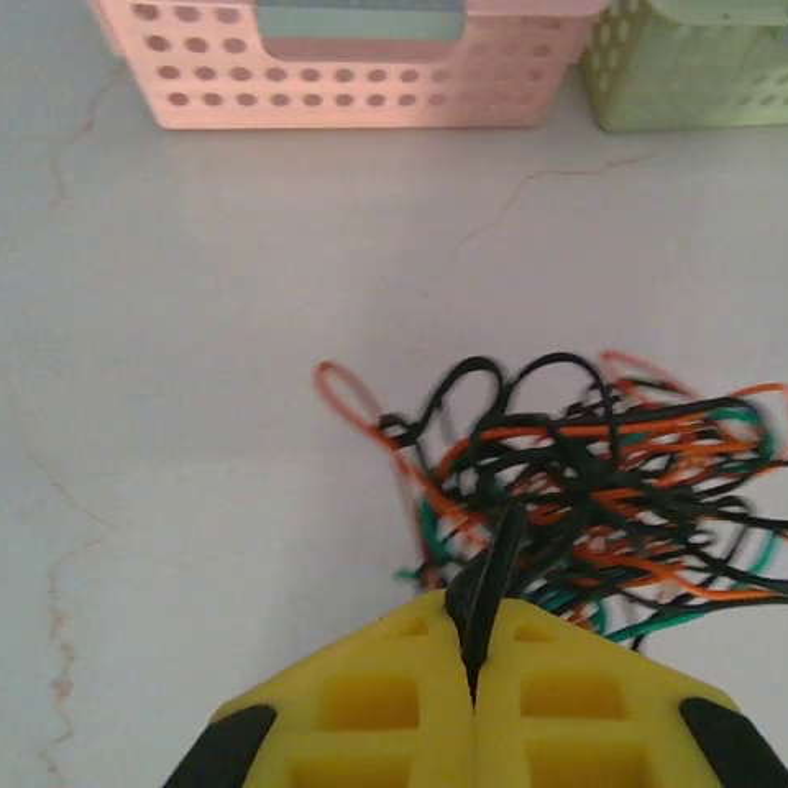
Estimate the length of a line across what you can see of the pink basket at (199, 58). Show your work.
Real size ≈ 18.8 cm
Edges: (130, 64), (568, 64)
Size in the image = 568 − 130 = 438 px
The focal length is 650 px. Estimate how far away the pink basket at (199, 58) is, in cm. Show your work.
Depth = focal length × real size / size in the image = 650 × 18.8 / 438 = 27.9 cm
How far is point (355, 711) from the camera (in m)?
0.073
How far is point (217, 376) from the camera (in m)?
0.270
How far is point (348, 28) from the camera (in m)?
0.247
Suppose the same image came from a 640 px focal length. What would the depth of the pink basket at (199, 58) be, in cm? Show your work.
Depth = focal length × real size / size in the image = 640 × 18.8 / 438 = 27.5 cm
